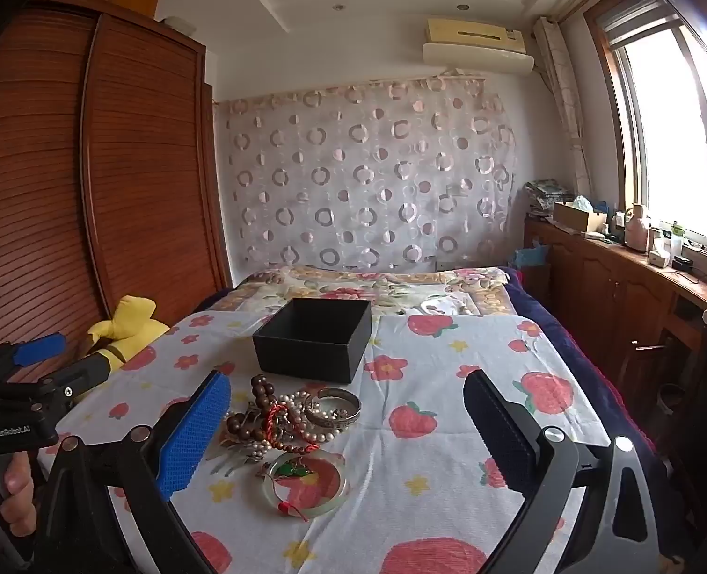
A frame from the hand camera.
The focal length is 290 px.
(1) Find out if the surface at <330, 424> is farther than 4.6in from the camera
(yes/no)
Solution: Yes
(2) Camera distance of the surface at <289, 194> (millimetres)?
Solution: 2165mm or so.
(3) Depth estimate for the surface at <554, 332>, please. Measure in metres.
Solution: The camera is 0.843m from the surface at <554, 332>.
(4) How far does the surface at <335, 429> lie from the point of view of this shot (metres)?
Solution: Roughly 0.257m.
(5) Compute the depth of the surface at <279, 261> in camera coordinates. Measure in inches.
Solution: It's about 93.2in away.
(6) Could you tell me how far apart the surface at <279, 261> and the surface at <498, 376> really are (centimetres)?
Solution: Straight line: 222.7cm.
